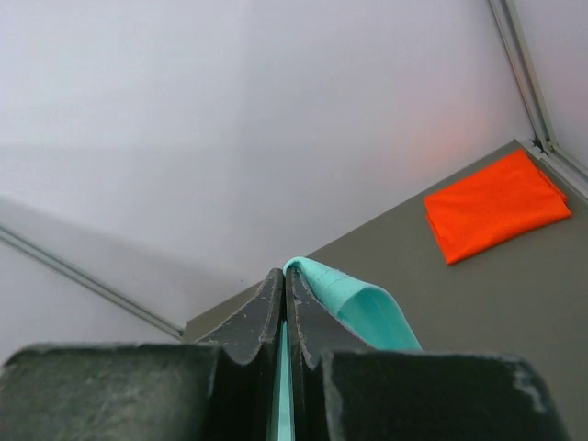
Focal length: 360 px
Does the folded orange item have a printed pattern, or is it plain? plain
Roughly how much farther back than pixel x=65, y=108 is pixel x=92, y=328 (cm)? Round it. approx. 28 cm
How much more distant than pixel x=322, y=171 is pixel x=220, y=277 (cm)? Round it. approx. 23 cm
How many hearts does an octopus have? three
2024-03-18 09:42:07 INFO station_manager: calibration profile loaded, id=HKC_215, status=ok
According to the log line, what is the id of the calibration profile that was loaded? HKC_215
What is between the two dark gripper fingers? a piece of teal cloth
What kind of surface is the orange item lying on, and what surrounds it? It lies on a flat, dark grey-brown surface with pale walls and metal framing around it.
